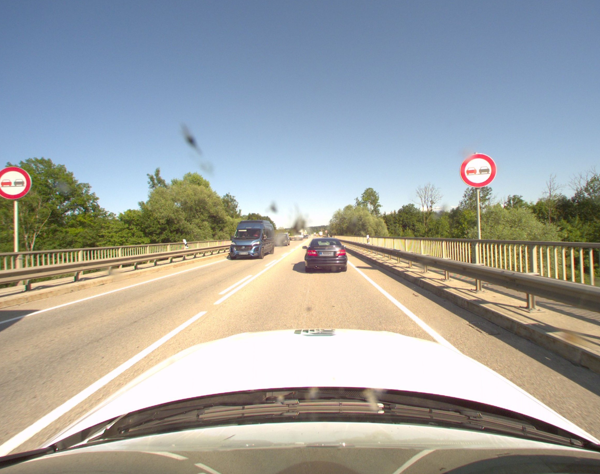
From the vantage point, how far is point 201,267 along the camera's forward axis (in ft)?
41.4

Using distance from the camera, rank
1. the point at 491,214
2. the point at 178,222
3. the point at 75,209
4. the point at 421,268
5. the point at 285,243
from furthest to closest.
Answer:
the point at 75,209, the point at 178,222, the point at 285,243, the point at 491,214, the point at 421,268

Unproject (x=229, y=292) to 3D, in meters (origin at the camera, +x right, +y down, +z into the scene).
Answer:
(-1.89, 1.47, 6.94)

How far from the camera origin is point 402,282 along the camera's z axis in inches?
295

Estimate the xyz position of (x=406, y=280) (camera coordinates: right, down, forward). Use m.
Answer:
(3.39, 1.35, 7.87)

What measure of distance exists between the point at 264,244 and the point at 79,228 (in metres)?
52.5

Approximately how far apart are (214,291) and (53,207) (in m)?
56.4

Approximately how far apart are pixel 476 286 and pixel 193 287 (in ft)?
24.4

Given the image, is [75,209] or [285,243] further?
[75,209]

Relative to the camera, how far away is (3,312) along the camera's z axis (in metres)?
5.76

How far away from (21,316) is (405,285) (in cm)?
871

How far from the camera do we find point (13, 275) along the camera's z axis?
6.50 meters

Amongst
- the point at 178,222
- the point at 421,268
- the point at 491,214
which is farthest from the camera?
the point at 178,222

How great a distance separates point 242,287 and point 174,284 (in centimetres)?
255

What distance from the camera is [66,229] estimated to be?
49754 mm

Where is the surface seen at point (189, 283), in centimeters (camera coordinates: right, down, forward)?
(-355, 149, 838)

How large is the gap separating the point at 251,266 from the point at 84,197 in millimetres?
57009

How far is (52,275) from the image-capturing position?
7.41 metres

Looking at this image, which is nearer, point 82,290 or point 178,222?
point 82,290

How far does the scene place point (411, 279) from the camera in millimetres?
7580

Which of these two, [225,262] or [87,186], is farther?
[87,186]

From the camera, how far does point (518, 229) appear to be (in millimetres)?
22582

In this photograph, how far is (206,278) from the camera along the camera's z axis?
9209mm
